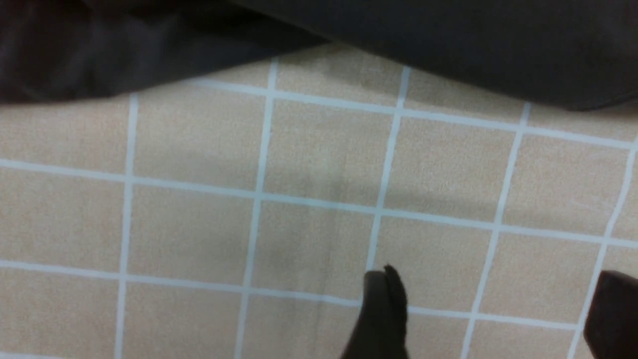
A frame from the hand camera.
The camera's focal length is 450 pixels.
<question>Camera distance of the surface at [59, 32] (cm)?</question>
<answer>14.8 cm</answer>
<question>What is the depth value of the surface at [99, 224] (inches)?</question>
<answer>6.5 in</answer>
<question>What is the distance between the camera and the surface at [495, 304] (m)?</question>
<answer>0.181 m</answer>
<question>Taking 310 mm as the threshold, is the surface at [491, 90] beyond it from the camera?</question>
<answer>nope</answer>
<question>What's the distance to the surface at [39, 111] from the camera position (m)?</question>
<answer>0.154 m</answer>
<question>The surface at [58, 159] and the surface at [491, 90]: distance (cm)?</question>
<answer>15.3 cm</answer>
